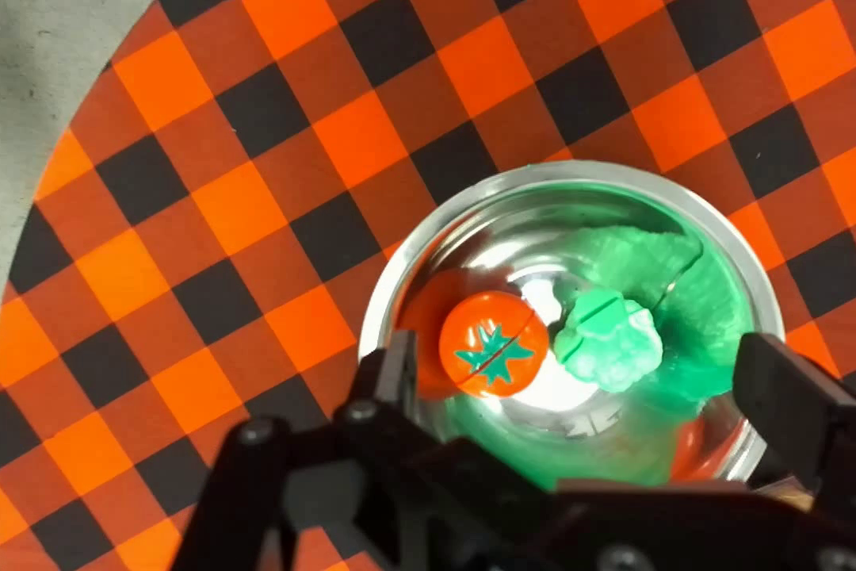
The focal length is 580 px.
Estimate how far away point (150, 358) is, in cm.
36.3
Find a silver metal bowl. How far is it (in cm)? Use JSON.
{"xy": [486, 235], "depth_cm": 30.1}
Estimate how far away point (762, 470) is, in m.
0.35
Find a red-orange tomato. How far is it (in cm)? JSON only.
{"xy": [493, 335], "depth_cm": 31.6}
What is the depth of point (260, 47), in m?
0.33
